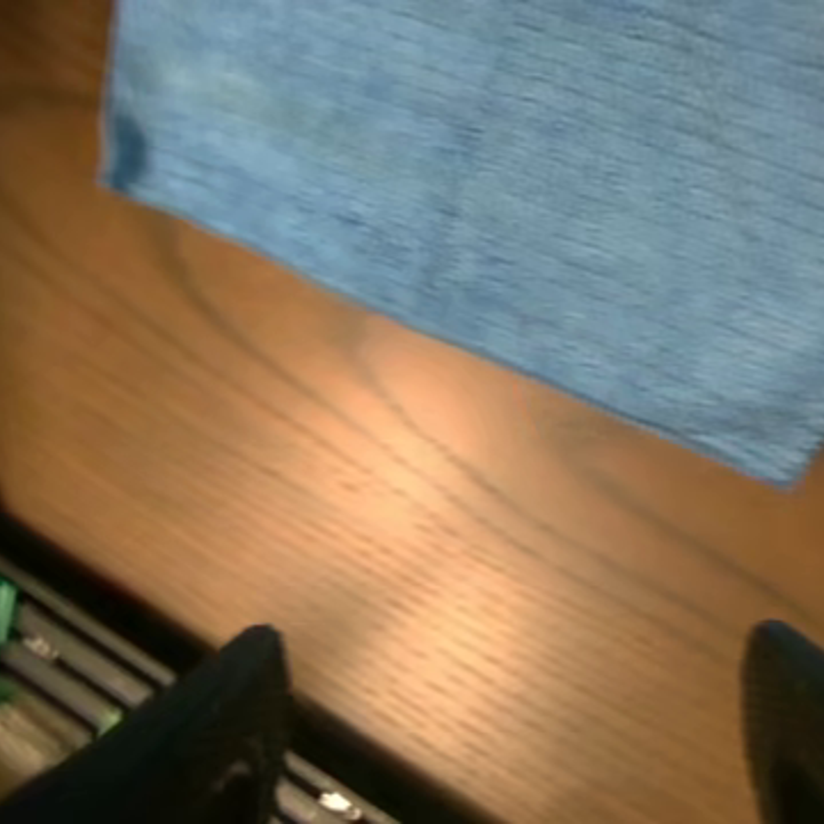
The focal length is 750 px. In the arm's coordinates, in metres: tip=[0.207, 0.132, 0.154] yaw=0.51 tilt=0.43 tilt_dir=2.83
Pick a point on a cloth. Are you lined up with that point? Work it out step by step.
Cloth: pixel (616, 184)
Where the gripper would land: (656, 458)
Error right in the image ≈ -0.015 m
Error up in the image ≈ 0.091 m
Image right, in the arm's axes = (cos(yaw), sin(yaw)) = (cos(0.51), sin(0.51)) = (0.873, 0.488)
Image up, in the arm's axes = (-sin(yaw), cos(yaw)) = (-0.488, 0.873)
Move = error right * image right + error up * image up = -0.015 * (0.873, 0.488) + 0.091 * (-0.488, 0.873) = (-0.058, 0.072) m
Target = tip + move = (0.207, 0.132) + (-0.058, 0.072) = (0.149, 0.204) m
Length of the move = sqrt((-0.058)^2 + 0.072^2) = 0.092 m
Lined up (within 0.02 m)? 0.092 >= 0.02, so no
